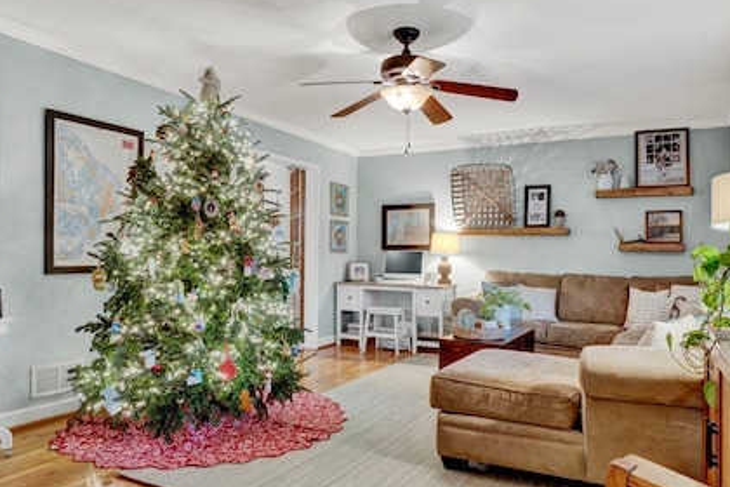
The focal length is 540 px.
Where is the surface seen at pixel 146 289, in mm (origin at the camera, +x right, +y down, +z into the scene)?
(-1250, 268, 3136)

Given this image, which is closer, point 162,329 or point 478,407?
point 478,407

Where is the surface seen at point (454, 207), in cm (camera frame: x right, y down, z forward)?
(108, -42, 652)

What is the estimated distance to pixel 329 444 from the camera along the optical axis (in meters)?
3.14

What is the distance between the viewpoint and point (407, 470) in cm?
278

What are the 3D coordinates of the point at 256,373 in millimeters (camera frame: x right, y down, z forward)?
(-648, 779, 3240)

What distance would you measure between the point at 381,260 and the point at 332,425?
3.70 m

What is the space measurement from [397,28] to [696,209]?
155 inches

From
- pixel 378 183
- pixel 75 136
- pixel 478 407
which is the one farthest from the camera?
pixel 378 183

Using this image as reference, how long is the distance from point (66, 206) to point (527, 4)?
315cm

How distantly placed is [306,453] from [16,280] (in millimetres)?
2114

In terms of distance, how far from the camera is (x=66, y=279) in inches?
147

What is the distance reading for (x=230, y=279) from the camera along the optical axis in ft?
10.6

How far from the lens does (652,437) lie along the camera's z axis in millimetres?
2288

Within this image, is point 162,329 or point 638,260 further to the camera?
point 638,260

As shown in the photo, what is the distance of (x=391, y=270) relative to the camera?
6772 millimetres

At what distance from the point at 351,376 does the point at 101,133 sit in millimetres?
2834

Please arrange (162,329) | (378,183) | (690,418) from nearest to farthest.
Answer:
(690,418) < (162,329) < (378,183)

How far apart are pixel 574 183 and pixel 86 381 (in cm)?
502

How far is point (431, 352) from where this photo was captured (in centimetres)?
615

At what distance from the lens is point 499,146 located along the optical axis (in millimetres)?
6314

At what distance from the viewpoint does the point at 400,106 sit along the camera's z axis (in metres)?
3.38
